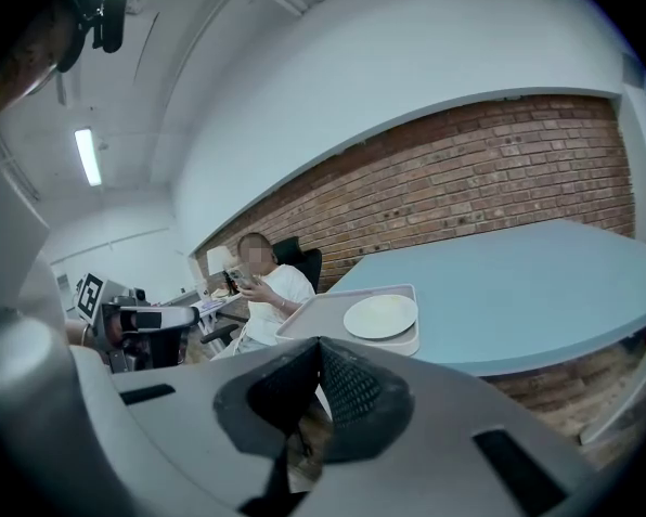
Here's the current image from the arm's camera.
In terms of distance from the camera, does point (405,328) exceed point (208,216)?
A) No
B) Yes
A)
Estimate how far from the lens the plate near (382,317) is.
A) 22.6 cm
B) 15.1 cm
C) 33.7 cm
C)
Q: distance between the plate near (382,317) and point (405,328)?
A) 7.5 cm
B) 2.6 cm
C) 3.7 cm
D) 5.3 cm
A)
Please report the distance between the lens and point (249,380).
A) 8.1 cm
B) 5.6 cm
B)
Depth estimate for point (212,126), please.
A) 89.2 cm
B) 131.7 cm
B)
